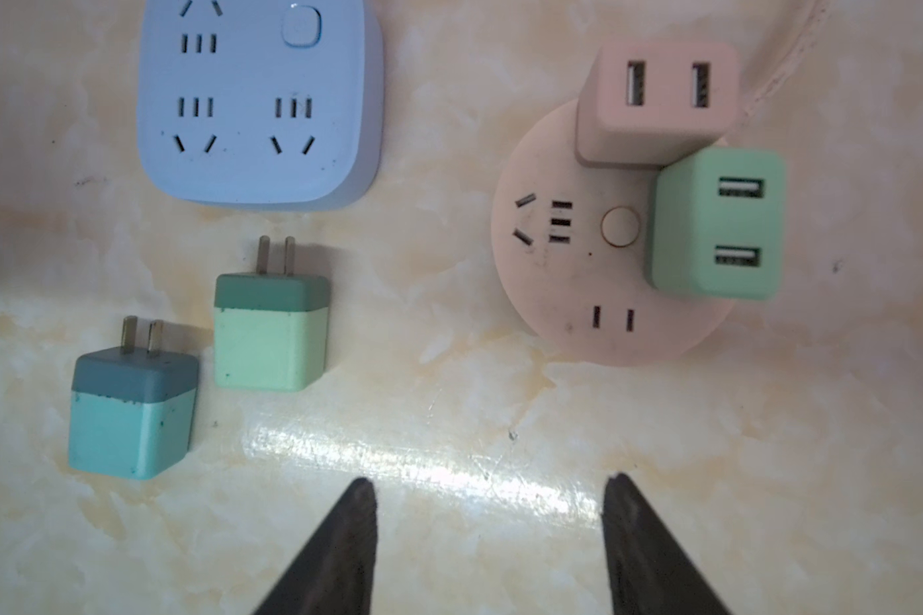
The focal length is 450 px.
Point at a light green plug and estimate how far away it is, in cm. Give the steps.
Position in the image: (716, 222)
Edge pixels: (712, 295), (720, 147)
Size in the image = sqrt((720 - 712)^2 + (295 - 147)^2) = 148 px
Physical size ≈ 3.9 cm
Depth = focal length * physical size / size in the image = 450 * 3.9 / 148 = 11.9 cm
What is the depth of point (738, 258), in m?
0.125
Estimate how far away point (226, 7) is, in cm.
18.4
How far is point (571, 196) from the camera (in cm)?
17.3
